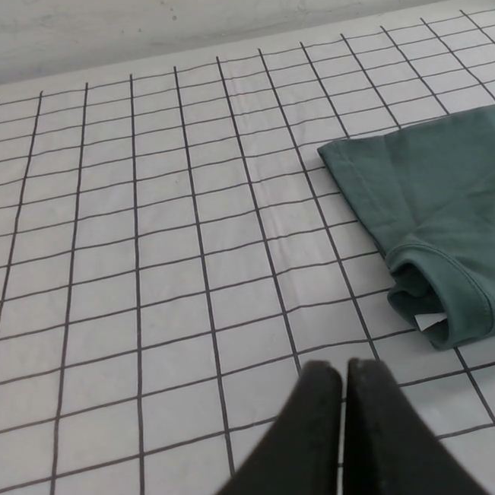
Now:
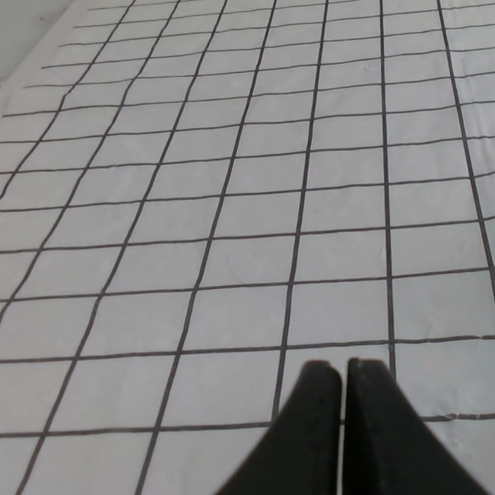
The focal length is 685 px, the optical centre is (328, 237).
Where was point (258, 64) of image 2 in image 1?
[78, 186]
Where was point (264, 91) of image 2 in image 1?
[89, 214]
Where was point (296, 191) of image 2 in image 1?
[132, 309]
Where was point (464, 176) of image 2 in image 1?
[268, 275]
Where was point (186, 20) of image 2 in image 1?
[1, 145]
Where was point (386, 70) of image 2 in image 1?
[194, 181]
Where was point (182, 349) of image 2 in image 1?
[56, 473]
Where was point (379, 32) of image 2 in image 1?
[184, 143]
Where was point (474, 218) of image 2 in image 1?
[279, 312]
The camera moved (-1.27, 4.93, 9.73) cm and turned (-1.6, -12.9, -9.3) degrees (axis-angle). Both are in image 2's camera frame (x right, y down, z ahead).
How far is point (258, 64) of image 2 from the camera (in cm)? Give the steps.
Match in image 1: (78, 186)
Lens distortion: small
Corrected for the turn = (78, 186) rotated by (1.6, 12.9, 9.3) degrees = (253, 144)
Disparity in y = 144 - 64 = 80 px
Pixels from centre = 144 - 237 = -93 px
Depth = (focal length * move down - pixels from centre * move ahead) / disparity = (685 * 4.93 - (-93) * 9.73) / 80 = (3377.05 - (-904.89)) / 80 = 4281.94 / 80 = 53.5 cm
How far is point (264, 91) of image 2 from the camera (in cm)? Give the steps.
Match in image 1: (89, 214)
Lens distortion: small
Corrected for the turn = (89, 214) rotated by (1.6, 12.9, 9.3) degrees = (259, 172)
Disparity in y = 172 - 91 = 81 px
Pixels from centre = 172 - 237 = -65 px
Depth = (focal length * move down - pixels from centre * move ahead) / disparity = (685 * 4.93 - (-65) * 9.73) / 81 = (3377.05 - (-632.45)) / 81 = 4009.5 / 81 = 49.5 cm
